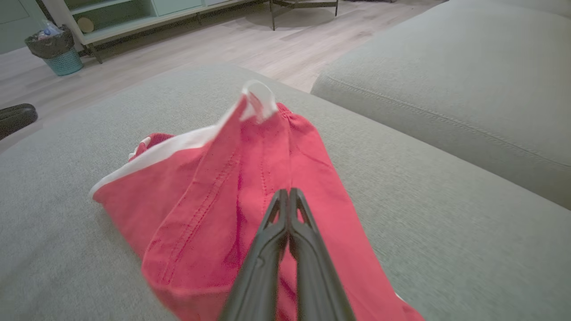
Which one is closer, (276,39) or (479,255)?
(479,255)

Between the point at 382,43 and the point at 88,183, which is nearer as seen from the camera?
the point at 88,183

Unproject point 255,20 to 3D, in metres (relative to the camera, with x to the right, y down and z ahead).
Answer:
(-0.289, -1.495, 2.049)

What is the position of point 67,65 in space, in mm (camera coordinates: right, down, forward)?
(-1456, -757, 1386)

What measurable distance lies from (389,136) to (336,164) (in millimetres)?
112

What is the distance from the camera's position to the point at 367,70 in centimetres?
47.3

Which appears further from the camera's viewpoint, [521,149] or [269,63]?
[269,63]

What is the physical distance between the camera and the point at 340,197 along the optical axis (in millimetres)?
190

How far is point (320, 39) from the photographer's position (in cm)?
162.8

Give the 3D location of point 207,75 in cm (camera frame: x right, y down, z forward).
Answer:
(-16.3, -21.5, 45.4)

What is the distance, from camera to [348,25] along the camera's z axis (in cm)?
184.2

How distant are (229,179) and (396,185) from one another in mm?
173

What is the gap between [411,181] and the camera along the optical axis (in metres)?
0.229

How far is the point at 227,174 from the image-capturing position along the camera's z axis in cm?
13.4

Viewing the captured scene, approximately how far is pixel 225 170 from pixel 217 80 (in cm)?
36.7

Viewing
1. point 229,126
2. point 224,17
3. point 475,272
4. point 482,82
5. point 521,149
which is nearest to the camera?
point 229,126

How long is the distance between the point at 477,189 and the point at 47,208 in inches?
18.68

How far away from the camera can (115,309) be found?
0.165 m

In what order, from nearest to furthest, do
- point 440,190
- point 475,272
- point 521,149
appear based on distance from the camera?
point 475,272 → point 440,190 → point 521,149

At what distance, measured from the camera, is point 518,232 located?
18.8cm

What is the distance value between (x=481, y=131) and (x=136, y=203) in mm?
491

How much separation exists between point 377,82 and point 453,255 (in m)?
0.385

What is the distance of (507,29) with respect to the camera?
595mm
